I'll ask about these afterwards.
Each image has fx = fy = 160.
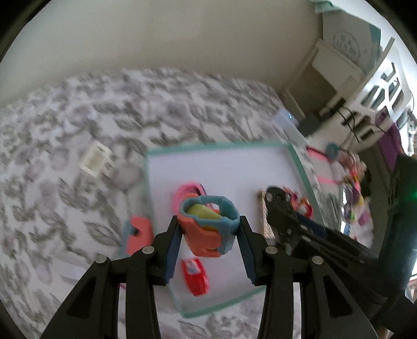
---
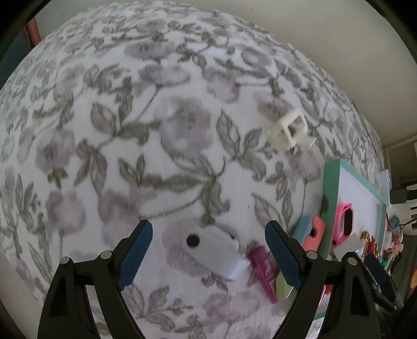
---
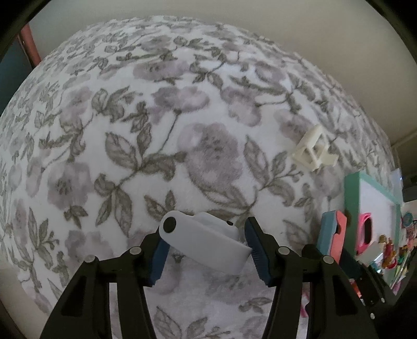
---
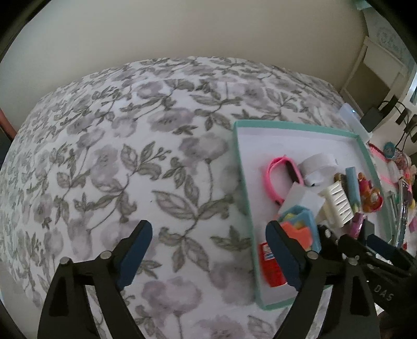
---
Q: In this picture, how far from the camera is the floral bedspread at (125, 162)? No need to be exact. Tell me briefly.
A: The depth is 0.21 m.
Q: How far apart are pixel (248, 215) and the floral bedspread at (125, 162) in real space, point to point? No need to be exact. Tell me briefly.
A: roughly 0.18 m
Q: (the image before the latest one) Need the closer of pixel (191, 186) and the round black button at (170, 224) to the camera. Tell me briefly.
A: The round black button at (170, 224) is the nearer one.
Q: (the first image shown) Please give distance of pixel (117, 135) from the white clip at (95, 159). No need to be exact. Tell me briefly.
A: Roughly 0.07 m.
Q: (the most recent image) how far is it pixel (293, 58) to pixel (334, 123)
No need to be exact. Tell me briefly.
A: About 0.27 m.
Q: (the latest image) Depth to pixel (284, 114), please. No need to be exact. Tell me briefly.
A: The camera is 0.26 m from pixel (284, 114).
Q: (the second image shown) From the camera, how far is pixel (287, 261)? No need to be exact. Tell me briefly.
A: It's about 0.07 m away.
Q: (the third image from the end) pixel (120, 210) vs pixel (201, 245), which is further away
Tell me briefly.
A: The farther one is pixel (120, 210).
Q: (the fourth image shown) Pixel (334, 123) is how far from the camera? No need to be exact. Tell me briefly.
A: Close to 0.27 m.
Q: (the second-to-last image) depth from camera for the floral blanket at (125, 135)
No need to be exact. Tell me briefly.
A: I'd estimate 0.15 m.
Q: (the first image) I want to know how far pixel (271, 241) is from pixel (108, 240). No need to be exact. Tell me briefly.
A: That's roughly 0.25 m.
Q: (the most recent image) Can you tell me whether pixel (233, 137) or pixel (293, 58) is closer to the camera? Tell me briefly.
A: I'd say pixel (233, 137).
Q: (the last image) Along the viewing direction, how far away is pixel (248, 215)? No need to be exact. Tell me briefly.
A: Maybe 0.16 m.
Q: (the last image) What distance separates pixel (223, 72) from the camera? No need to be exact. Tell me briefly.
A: Pixel (223, 72) sits about 0.32 m away.
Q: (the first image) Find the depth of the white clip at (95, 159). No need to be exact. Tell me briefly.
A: I'd estimate 0.19 m.
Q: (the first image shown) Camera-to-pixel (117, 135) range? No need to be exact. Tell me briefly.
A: 0.25 m from the camera.
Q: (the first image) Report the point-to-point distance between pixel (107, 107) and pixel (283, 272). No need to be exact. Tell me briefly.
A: It comes to 0.36 m.
